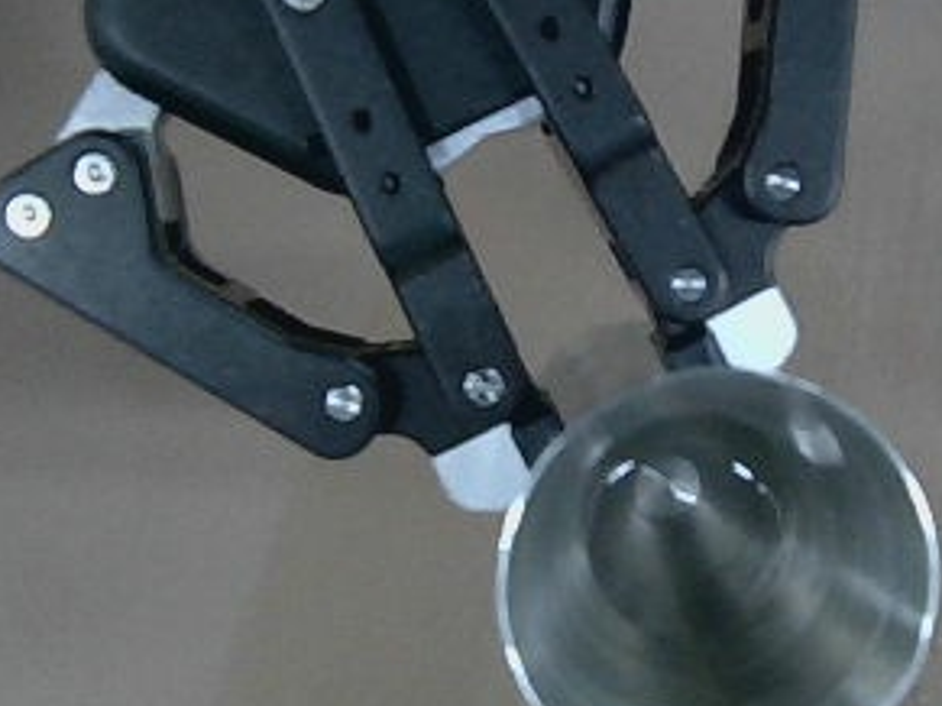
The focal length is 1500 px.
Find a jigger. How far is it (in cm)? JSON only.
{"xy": [720, 548], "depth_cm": 19.2}
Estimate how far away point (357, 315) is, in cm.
40.6
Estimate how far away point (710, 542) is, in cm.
19.2
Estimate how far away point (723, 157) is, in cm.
22.3
